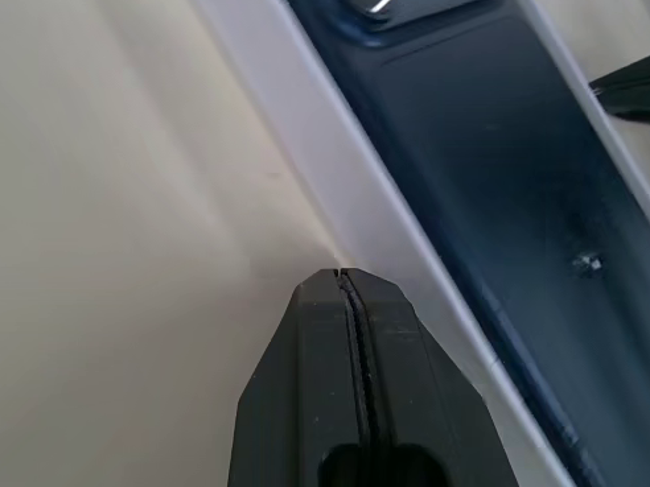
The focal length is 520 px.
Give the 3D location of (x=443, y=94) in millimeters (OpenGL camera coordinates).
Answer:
(24, 30, -106)

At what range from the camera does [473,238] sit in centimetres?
9.7

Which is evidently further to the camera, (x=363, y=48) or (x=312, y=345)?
(x=363, y=48)

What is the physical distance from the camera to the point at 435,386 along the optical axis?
6.5cm

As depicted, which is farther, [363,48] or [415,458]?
[363,48]

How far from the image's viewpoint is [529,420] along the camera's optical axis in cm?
9.3

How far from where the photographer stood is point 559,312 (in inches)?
4.07

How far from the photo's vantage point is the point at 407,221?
94 millimetres

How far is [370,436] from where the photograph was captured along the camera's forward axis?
0.061m

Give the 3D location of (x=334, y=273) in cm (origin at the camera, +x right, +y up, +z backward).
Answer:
(0.2, -0.5, -8.9)

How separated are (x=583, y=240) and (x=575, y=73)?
0.205ft

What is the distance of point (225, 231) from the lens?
0.326 feet

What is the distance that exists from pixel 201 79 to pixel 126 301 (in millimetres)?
48

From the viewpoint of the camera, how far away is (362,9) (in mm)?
99

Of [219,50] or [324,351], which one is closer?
[324,351]

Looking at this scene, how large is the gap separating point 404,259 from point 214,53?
0.193 ft

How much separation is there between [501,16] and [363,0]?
0.047 metres

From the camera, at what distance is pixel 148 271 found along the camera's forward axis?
0.089 meters

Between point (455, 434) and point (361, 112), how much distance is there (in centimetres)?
5.8

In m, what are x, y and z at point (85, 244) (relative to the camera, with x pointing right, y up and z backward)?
(-0.040, 0.000, -0.084)

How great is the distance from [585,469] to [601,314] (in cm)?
3.2
